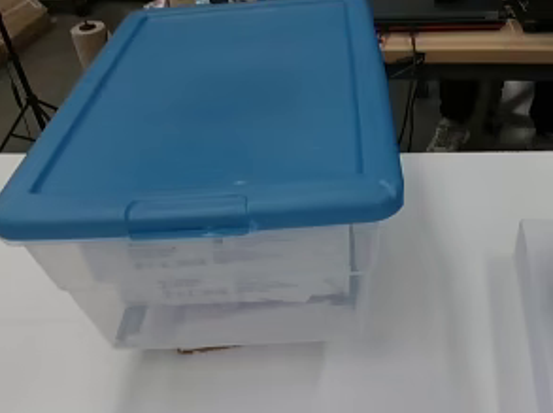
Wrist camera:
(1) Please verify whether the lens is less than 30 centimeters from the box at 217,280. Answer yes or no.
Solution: No
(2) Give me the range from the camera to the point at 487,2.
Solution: The depth of the point at 487,2 is 125.6 centimeters.
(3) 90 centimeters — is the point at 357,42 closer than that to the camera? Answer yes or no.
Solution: Yes
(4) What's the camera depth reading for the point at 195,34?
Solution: From where the picture was taken, the point at 195,34 is about 64.3 centimeters away.
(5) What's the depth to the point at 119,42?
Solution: From where the picture was taken, the point at 119,42 is about 63.4 centimeters away.
